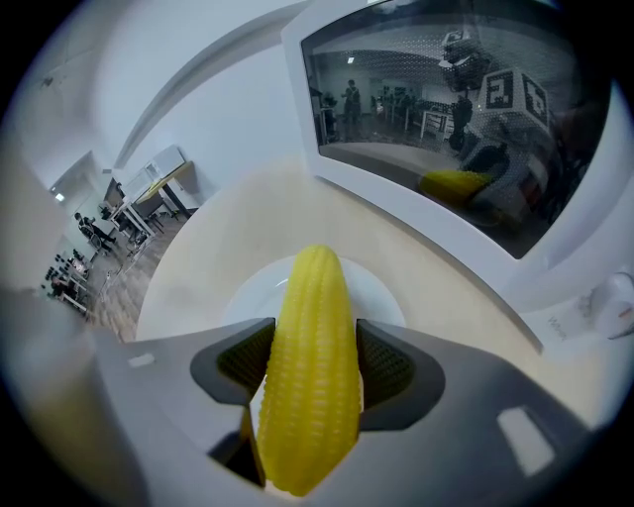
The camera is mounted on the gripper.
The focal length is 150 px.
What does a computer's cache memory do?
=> It keeps frequently used data close at hand so the processor can get it faster.
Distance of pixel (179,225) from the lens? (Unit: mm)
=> Looks like 1760 millimeters.
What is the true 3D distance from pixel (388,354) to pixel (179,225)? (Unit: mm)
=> Just about 2737 millimeters.
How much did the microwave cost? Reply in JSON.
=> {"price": null, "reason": "can't tell from the photo"}
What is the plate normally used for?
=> Holding or serving food
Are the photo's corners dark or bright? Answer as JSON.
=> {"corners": "dark"}
